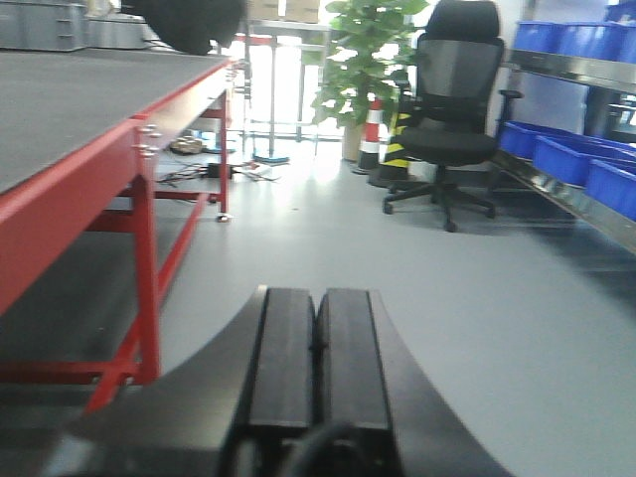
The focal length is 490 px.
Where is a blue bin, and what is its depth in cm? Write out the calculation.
Location: (583, 39)
Endpoints: (590, 56), (594, 22)
Apparent size = √((594 − 590)² + (56 − 22)²) = 34 px
True size ≈ 14.2 cm
Distance = focal length × true size ÷ apparent size = 490 × 14.2 ÷ 34 = 204.6 cm
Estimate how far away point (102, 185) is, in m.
0.722
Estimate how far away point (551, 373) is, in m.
1.522
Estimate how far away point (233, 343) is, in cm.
9.8
